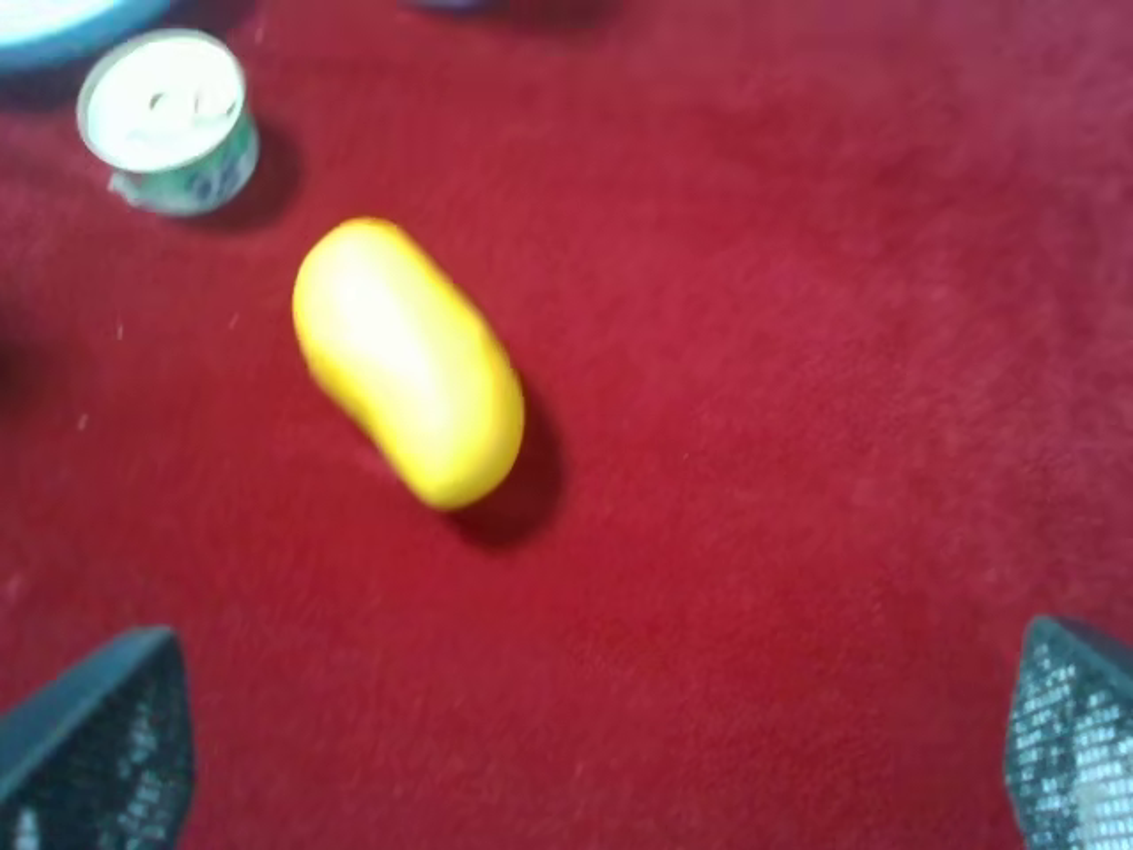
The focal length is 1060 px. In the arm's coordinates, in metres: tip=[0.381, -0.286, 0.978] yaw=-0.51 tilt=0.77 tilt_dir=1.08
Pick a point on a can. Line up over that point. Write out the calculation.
Can: at (167, 119)
Where the gripper would land: (594, 808)
Offset right in the picture ≈ -0.168 m
Offset up in the picture ≈ 0.261 m
Picture right, in the arm's axes = (cos(yaw), sin(yaw)) = (cos(-0.51), sin(-0.51)) = (0.873, -0.488)
Picture up, in the arm's axes = (-sin(yaw), cos(yaw)) = (0.488, 0.873)
Move = offset right × picture right + offset up × picture up = -0.168 × (0.873, -0.488) + 0.261 × (0.488, 0.873) = (-0.019, 0.310) m
New position = tip + move = (0.381, -0.286) + (-0.019, 0.310) = (0.362, 0.024) m
Length of the move = √((-0.019)² + 0.310²) = 0.311 m
Lined up to begin with (within 0.02 m)? 0.311 ≥ 0.02, so no
